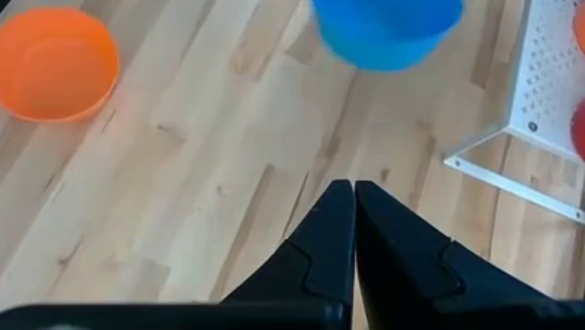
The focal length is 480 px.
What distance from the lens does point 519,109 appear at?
439 millimetres

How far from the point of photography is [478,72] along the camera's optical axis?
60.6cm

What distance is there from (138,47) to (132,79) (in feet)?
0.13

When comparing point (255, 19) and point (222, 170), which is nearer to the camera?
point (222, 170)

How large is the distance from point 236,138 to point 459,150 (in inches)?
9.74

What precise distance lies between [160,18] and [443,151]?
0.36m

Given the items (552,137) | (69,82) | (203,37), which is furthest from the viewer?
(203,37)

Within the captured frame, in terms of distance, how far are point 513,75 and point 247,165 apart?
0.938 feet

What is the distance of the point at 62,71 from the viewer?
19.38 inches

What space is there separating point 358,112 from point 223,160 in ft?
0.55

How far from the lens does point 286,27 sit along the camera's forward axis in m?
0.56

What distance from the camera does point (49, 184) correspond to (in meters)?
0.47

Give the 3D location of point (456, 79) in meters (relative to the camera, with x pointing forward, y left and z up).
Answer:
(0.596, -0.211, 0.109)

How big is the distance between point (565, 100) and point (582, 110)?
25 millimetres

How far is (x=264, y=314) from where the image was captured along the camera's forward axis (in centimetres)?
3.6

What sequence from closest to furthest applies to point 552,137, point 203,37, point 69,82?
1. point 552,137
2. point 69,82
3. point 203,37

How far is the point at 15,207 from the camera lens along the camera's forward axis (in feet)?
1.50

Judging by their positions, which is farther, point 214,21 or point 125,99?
point 214,21

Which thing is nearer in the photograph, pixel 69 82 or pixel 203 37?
pixel 69 82

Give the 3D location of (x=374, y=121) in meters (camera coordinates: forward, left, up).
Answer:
(0.558, -0.097, 0.052)

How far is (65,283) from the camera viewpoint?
1.486 feet

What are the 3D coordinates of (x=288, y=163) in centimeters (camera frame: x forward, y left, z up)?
(52.3, 0.4, 0.2)

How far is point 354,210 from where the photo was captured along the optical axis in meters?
0.09
